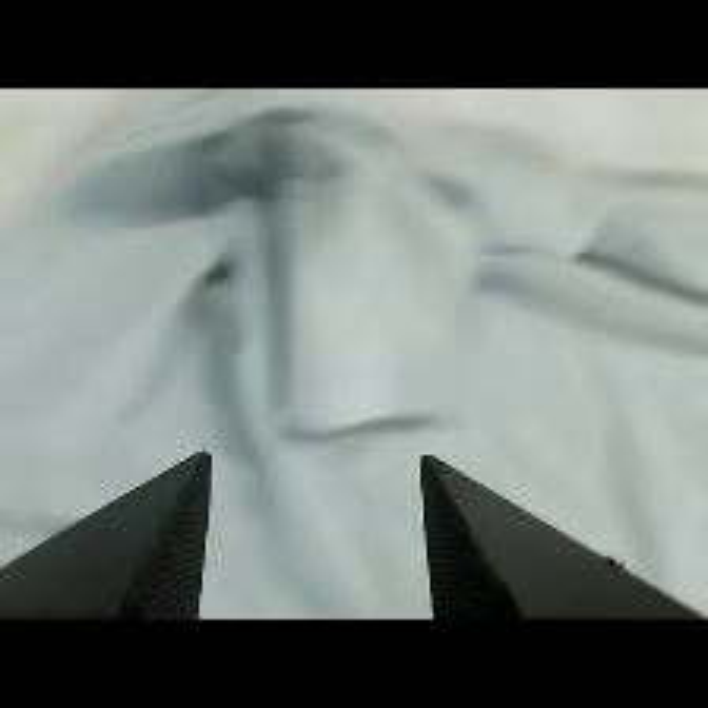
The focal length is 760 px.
Depth to the point at <595, 333>, please. Use inches. A rough figure will do. Just the number.
14

Which is farther away in this picture, the point at <191, 282> or the point at <463, 333>?
point at <463, 333>

Work out how far the point at <327, 260> is from the camera's viewpoint. Use inches. A rough figure will do. Just the number.
12

how far away is the point at <595, 333> from the point at <551, 504>
Use inches. A rough figure will do. Just the number.
3

Camera distance of the point at <671, 494>? Use inches. A rough figure will do. Just the number.
15

What's the distance from my viewpoint to the point at <551, 504>? Use inches. A rough figure will do. Just the number.
14

Can you estimate how far the point at <671, 494> is from the point at <463, 333>? Use inches. A rough figure will do. Just the number.
6

How far from the camera would you say the point at <548, 314> is? Use inches. A rough figure will do. Just the number.
13

